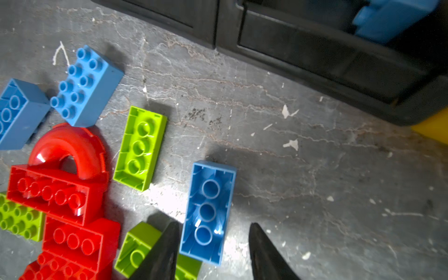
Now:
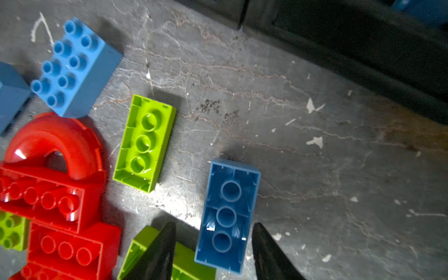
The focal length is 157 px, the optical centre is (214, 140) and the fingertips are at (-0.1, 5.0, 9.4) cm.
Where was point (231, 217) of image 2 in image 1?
[212, 213]
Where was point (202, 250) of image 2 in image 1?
[186, 243]
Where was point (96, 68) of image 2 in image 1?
[101, 85]
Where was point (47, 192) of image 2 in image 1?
[60, 190]
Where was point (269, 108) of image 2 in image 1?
[248, 114]
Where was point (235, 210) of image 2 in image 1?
[215, 206]
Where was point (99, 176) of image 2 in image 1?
[103, 177]
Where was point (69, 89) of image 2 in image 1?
[79, 103]
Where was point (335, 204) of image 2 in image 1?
[312, 203]
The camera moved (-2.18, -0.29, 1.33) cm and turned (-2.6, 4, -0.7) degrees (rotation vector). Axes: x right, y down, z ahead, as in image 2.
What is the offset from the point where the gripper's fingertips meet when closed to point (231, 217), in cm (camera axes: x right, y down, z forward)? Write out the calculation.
Same point in image 1: (212, 213)
Lens distortion: small
With the camera's turn undone = (212, 213) rotated by (2.6, -4, 0.7) degrees = (200, 205)
Disparity in x = 200 - 231 = -31 px
Pixels from centre = 200 - 214 = -14 px
Depth = (focal length × move right - pixels from centre × move ahead) / disparity = (157 × (-2.18) - (-14) × 1.33) / (-31) = (-342.26 - (-18.62)) / (-31) = -323.64 / (-31) = 10.4 cm
Right of the camera ≈ 1.1 cm
Down from the camera ≈ 4.8 cm
Offset = (right, down, depth) - fingertips = (1.1, 4.8, 10.4) - (-0.1, 5.0, 9.4) = (1.2, -0.2, 1.0) cm
Between the fingers? maybe
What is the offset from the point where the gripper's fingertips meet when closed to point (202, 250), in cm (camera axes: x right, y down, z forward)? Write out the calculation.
Same point in image 1: (186, 243)
Lens distortion: small
With the camera's turn undone = (186, 243) rotated by (2.6, -4, 0.7) degrees = (174, 234)
Disparity in x = 174 - 202 = -28 px
Pixels from centre = 174 - 214 = -40 px
Depth = (focal length × move right - pixels from centre × move ahead) / disparity = (157 × (-2.18) - (-40) × 1.33) / (-28) = (-342.26 - (-53.2)) / (-28) = -289.06 / (-28) = 10.3 cm
Right of the camera ≈ -0.8 cm
Down from the camera ≈ 6.8 cm
Offset = (right, down, depth) - fingertips = (-0.8, 6.8, 10.3) - (-0.1, 5.0, 9.4) = (-0.7, 1.8, 0.9) cm
Between the fingers? no
